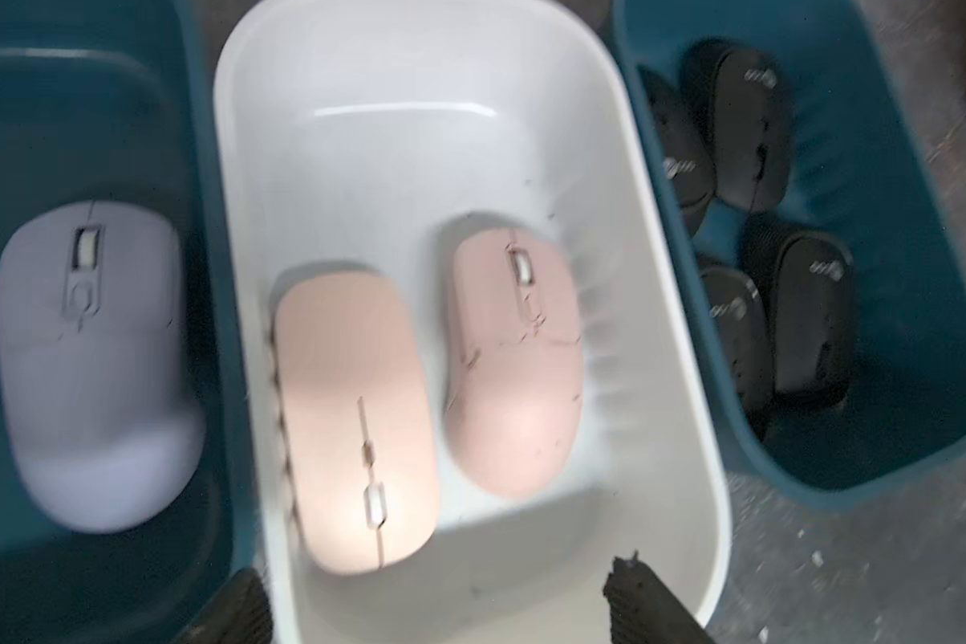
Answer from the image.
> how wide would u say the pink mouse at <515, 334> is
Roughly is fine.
roughly 55 mm
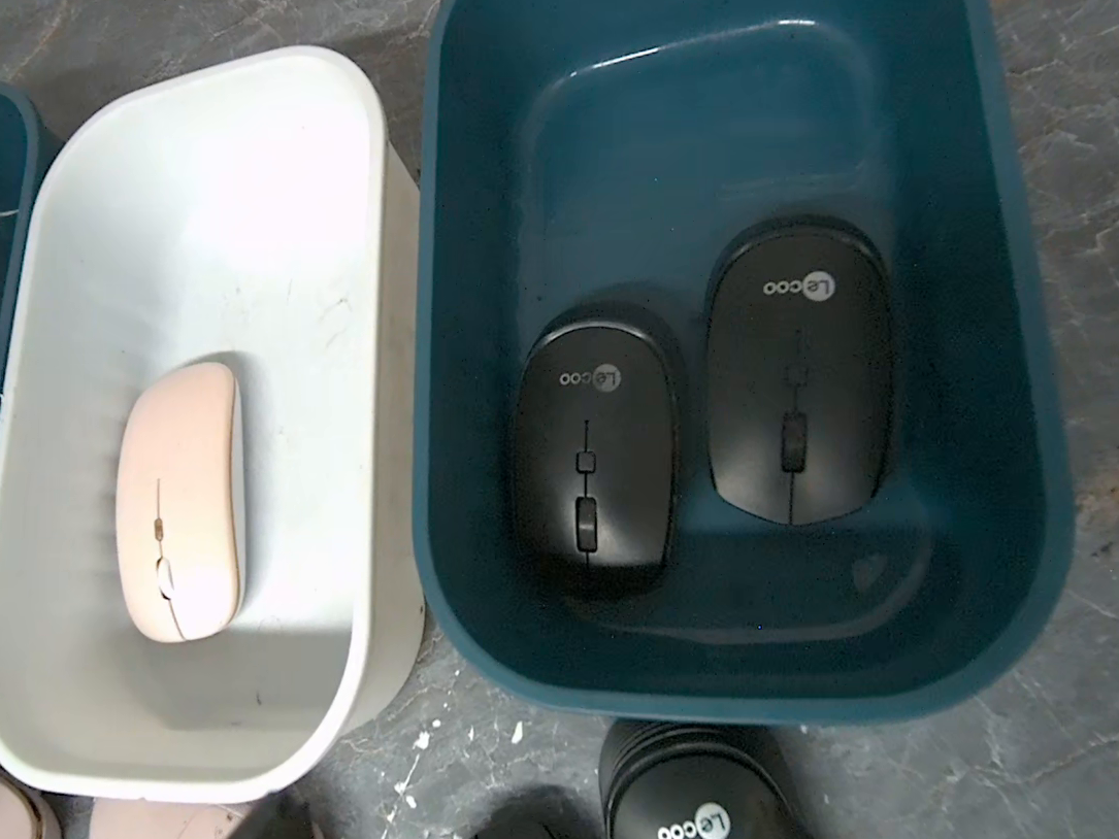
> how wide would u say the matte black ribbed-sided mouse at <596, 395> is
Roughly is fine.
roughly 54 mm
